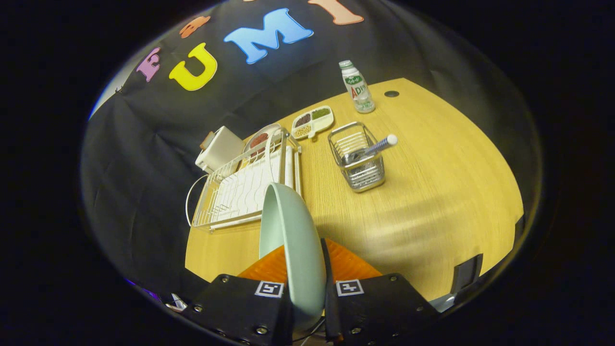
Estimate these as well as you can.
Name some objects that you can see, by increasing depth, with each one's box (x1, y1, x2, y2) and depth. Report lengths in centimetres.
1. brush with white handle: [343, 134, 398, 165]; 16.5 cm
2. white bottle: [339, 60, 375, 113]; 33.5 cm
3. metal wire basket: [328, 122, 385, 193]; 38.4 cm
4. white divided food tray: [291, 105, 334, 140]; 49.1 cm
5. white dish rack: [191, 126, 301, 233]; 49.6 cm

